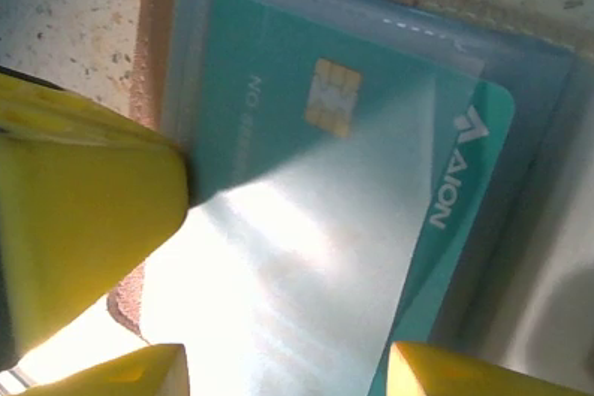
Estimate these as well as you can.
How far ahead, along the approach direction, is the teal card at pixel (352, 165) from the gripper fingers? About 1.3 cm along the axis.
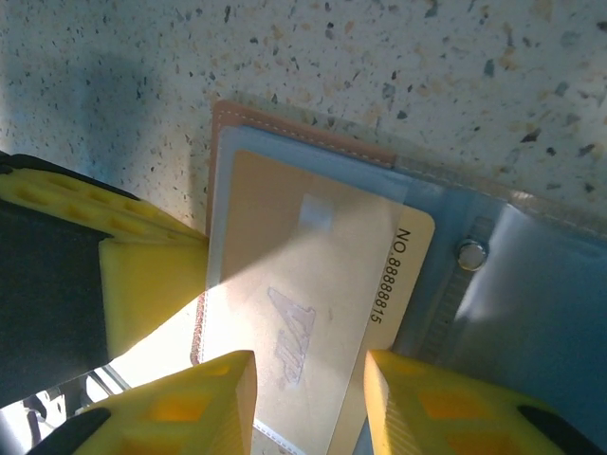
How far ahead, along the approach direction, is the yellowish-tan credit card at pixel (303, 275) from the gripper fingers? About 1.6 cm along the axis.
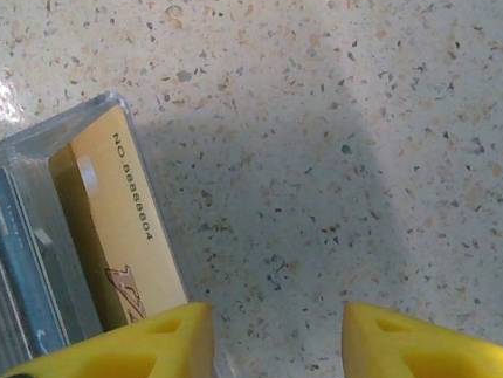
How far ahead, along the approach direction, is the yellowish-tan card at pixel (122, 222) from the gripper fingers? About 2.2 cm along the axis.
